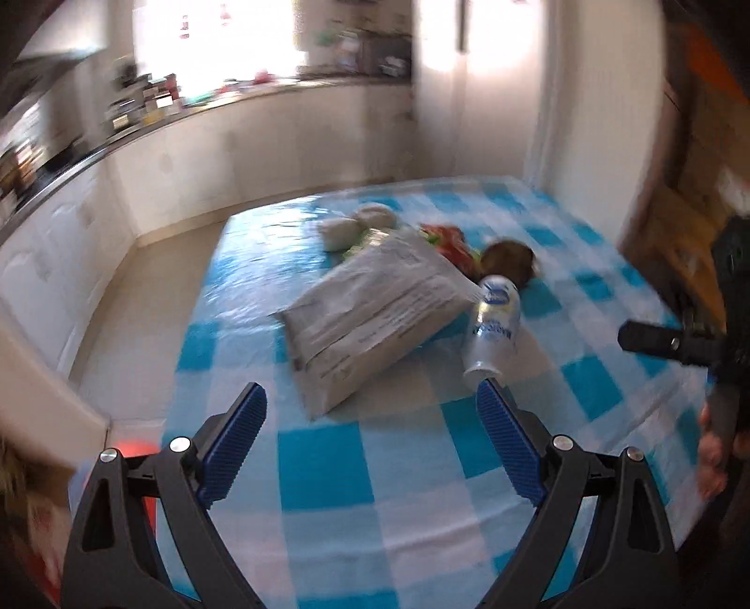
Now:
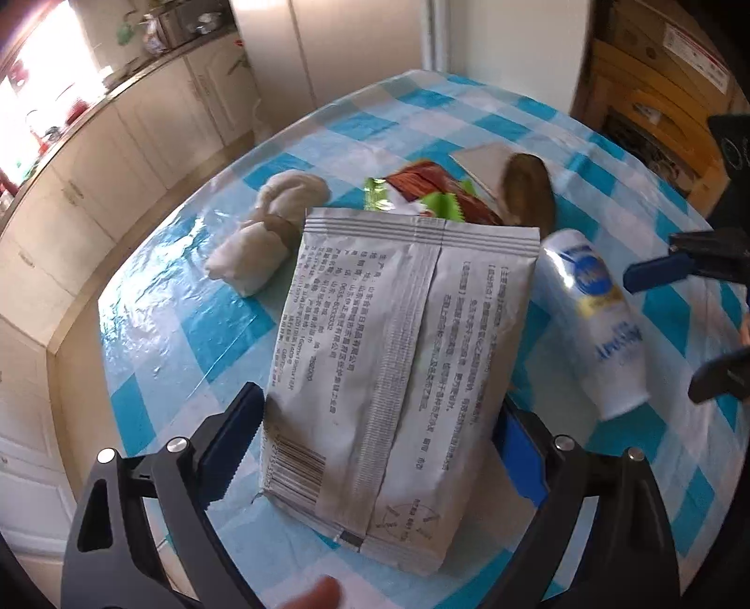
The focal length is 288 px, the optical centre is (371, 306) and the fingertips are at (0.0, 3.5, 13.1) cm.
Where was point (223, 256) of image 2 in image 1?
[325, 225]
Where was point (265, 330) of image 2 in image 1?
[326, 266]
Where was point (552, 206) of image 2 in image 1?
[523, 281]
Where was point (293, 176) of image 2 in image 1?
[381, 207]
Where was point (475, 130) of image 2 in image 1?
[520, 231]
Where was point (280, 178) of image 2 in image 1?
[376, 205]
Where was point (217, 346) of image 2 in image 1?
[296, 263]
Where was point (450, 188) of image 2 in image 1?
[451, 240]
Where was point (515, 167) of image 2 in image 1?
[503, 247]
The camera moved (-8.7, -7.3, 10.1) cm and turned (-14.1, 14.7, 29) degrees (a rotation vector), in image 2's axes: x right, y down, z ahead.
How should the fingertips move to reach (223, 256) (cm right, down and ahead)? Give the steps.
Match in image 1: (325, 225)
Lens distortion: significant, but it mostly cancels in the depth
Corrected for the turn = (325, 225) rotated by (14.1, -14.7, -29) degrees = (176, 193)
Parallax in y = 193 - 256 = -63 px
Pixels from centre = 193 - 306 = -113 px
Depth = (focal length * move down - pixels from centre * move ahead) / parallax = (288 * (-7.3) - (-113) * 10.1) / (-63) = (-2102.4 - (-1141.3)) / (-63) = -961.1 / (-63) = 15.3 cm
Right of the camera ~ -8.8 cm
Down from the camera ~ -3.0 cm
From the fingertips = (right, down, depth) - fingertips = (-8.8, -3.0, 15.3) - (0.0, 3.5, 13.1) = (-8.8, -6.5, 2.2) cm
If I closed now, would that point be between the fingertips? no
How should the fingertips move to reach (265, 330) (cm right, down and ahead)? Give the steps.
Match in image 1: (326, 266)
Lens distortion: small
Corrected for the turn = (326, 266) rotated by (14.1, -14.7, -29) degrees = (207, 238)
Parallax in y = 238 - 330 = -92 px
Pixels from centre = 238 - 306 = -68 px
Depth = (focal length * move down - pixels from centre * move ahead) / parallax = (288 * (-7.3) - (-68) * 10.1) / (-92) = (-2102.4 - (-686.8)) / (-92) = -1415.6 / (-92) = 15.4 cm
Right of the camera ~ -6.0 cm
Down from the camera ~ 1.3 cm
From the fingertips = (right, down, depth) - fingertips = (-6.0, 1.3, 15.4) - (0.0, 3.5, 13.1) = (-6.0, -2.2, 2.3) cm
If I closed now, would that point be between the fingertips? no
